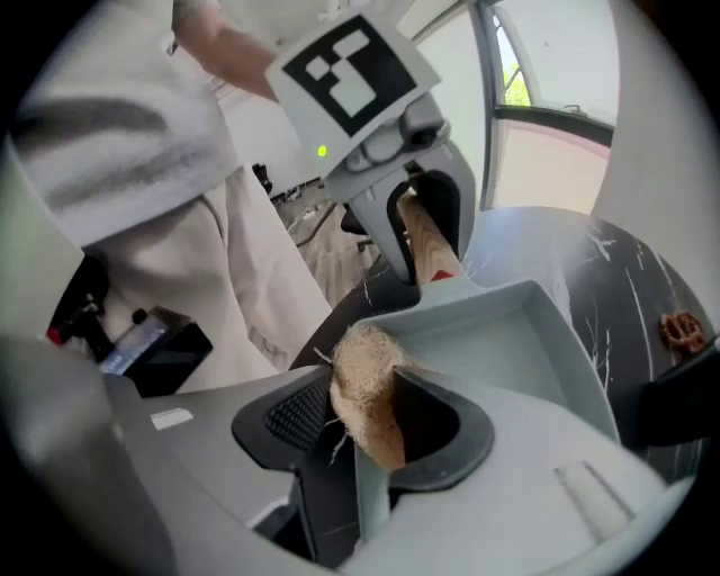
<question>How far is it from the point at (377, 311) over to the point at (356, 125)?
A) 15.6 centimeters B) 23.2 centimeters</question>
<answer>A</answer>
<question>Based on this photo, what's the distance between the point at (442, 159) and the point at (308, 377)?
A) 59.4 centimeters B) 32.6 centimeters C) 17.9 centimeters</question>
<answer>C</answer>
<question>From this vantage point, how far off is the point at (308, 377)?
A) 2.5 centimeters B) 4.7 centimeters C) 9.1 centimeters</question>
<answer>C</answer>
<question>Can you see whether the point at (443, 254) or the point at (487, 155) is farther from the camera?
A) the point at (487, 155) B) the point at (443, 254)</question>
<answer>A</answer>
<question>Is the point at (356, 125) more in the foreground than the point at (442, 159)?
A) No B) Yes</question>
<answer>B</answer>
<question>the depth at the point at (506, 366)?
A) 10.2 centimeters B) 21.8 centimeters C) 14.9 centimeters D) 31.9 centimeters</question>
<answer>A</answer>
<question>What is the distance between the camera and the point at (377, 311)?
A) 17.8 centimeters B) 10.7 centimeters</question>
<answer>A</answer>
<question>How far off is the point at (443, 254) from the point at (487, 155)?
A) 68.9 centimeters B) 31.4 centimeters C) 14.4 centimeters D) 150.9 centimeters</question>
<answer>D</answer>
